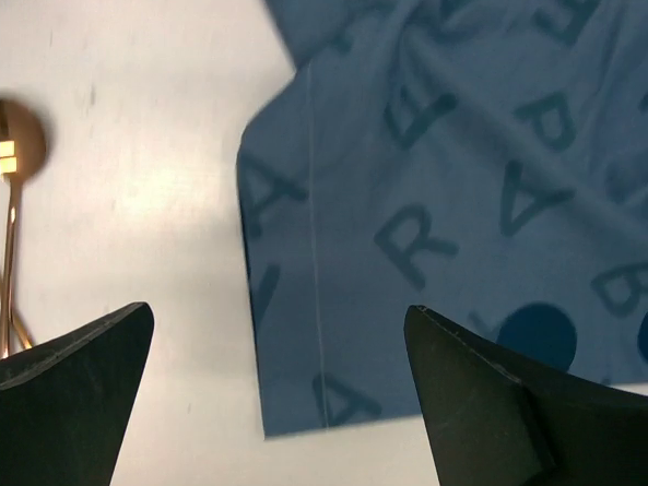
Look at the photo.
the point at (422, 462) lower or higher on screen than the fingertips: Lower
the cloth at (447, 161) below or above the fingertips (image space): Above
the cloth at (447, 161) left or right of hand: Right
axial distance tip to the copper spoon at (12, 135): 140 mm
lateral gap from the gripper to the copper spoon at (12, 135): Left by 166 mm
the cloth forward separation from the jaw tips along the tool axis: 175 mm
